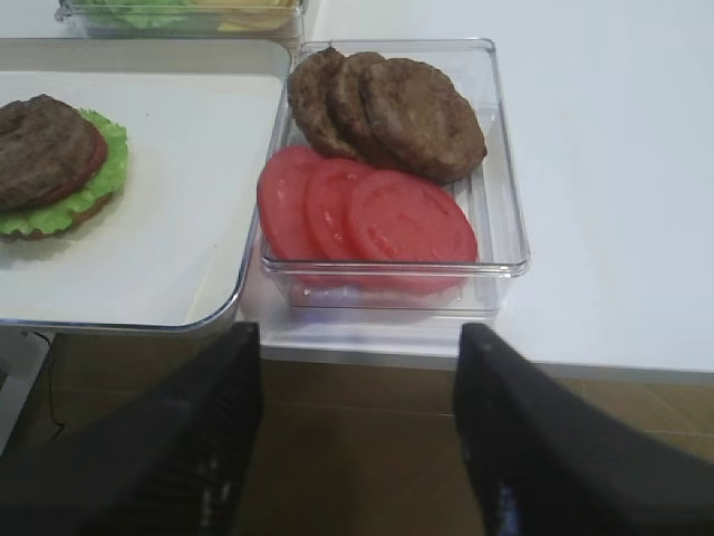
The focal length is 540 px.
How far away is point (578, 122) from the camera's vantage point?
0.39 m

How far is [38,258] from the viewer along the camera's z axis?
1.103 ft

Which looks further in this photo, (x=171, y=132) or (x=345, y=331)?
(x=171, y=132)

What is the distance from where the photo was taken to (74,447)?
0.220ft

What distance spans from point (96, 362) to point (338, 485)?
0.59 metres

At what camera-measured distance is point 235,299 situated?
280 mm

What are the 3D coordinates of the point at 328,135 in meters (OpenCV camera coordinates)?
(-0.019, -0.069, 0.326)

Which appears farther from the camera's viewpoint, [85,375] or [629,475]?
[85,375]

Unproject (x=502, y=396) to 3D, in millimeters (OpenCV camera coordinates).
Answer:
(24, 24, 92)

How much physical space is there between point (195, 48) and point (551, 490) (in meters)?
0.43

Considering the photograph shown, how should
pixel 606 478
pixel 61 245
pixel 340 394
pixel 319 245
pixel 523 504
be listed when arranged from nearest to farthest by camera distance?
pixel 606 478 < pixel 523 504 < pixel 319 245 < pixel 61 245 < pixel 340 394

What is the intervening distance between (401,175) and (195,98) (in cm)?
19.3

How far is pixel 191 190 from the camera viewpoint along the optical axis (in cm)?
36.2

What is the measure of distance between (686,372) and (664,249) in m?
0.07

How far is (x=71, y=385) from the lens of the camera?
1155mm

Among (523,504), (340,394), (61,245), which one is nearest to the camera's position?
(523,504)

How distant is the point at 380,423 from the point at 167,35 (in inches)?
32.58

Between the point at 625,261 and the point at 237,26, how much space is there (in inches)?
12.66

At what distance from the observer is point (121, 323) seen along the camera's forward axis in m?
0.29

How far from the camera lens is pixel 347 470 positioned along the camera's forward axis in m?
1.01

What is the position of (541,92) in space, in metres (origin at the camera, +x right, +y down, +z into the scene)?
(0.135, -0.118, 0.407)

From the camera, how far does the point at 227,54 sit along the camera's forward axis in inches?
16.66

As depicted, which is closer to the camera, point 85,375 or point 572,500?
point 572,500
